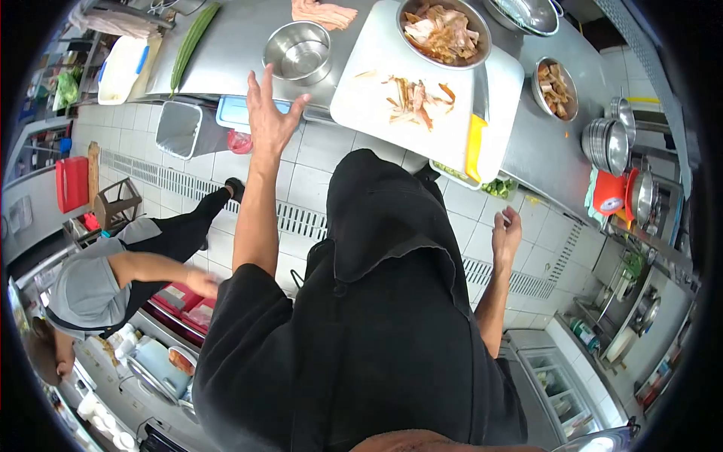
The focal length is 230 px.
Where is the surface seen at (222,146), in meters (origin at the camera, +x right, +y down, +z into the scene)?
(-0.717, -0.422, 1.060)

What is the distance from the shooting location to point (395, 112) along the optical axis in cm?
42.1

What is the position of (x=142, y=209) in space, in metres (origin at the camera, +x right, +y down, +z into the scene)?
(-2.077, -0.140, 1.536)

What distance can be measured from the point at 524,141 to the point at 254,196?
62.9 centimetres

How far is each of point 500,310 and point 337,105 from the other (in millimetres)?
536

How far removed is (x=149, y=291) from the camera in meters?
0.599

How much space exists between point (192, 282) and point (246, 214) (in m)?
0.504

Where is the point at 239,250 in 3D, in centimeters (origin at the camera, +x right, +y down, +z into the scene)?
(-19.3, 4.4, 35.4)

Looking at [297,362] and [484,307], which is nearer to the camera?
[297,362]

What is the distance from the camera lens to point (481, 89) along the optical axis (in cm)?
38.5

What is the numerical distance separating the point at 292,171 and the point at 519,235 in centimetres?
125.8

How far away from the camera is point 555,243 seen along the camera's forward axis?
141.7 centimetres

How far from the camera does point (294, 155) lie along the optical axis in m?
1.318

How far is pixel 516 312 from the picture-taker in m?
1.636

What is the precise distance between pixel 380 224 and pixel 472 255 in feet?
4.405

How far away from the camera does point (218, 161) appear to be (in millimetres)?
1367

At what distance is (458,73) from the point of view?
1.260 feet

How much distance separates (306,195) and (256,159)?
103.1 cm

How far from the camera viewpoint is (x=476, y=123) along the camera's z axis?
0.400 metres
